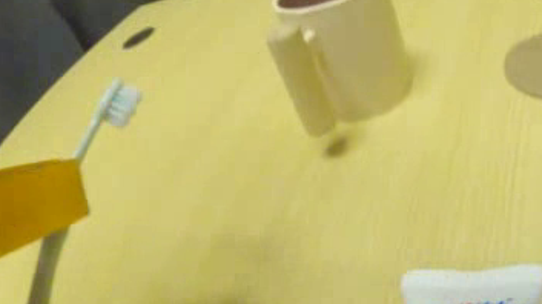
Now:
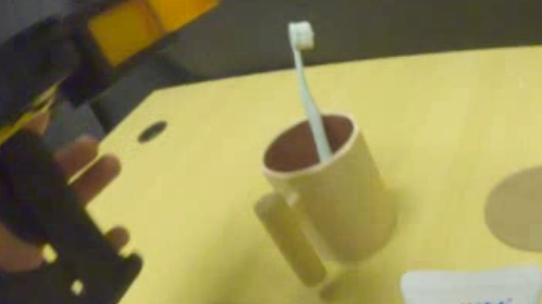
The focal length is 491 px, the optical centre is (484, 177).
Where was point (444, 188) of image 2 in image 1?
[459, 51]
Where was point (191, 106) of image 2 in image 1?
[179, 13]
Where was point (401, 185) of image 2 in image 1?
[415, 47]
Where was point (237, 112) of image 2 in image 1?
[227, 16]
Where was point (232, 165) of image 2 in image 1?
[221, 64]
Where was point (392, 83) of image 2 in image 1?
out of view
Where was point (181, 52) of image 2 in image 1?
out of view
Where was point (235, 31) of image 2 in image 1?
out of view
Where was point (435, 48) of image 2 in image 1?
out of view
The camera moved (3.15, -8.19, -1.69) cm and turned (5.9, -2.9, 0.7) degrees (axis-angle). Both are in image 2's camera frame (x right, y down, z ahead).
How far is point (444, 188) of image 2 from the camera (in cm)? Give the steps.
In image 1: (459, 51)
Lens distortion: too large to triangulate
Estimated depth: about 40.3 cm
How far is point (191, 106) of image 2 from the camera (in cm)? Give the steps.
In image 1: (179, 13)
Lens distortion: too large to triangulate
Estimated depth: about 62.7 cm
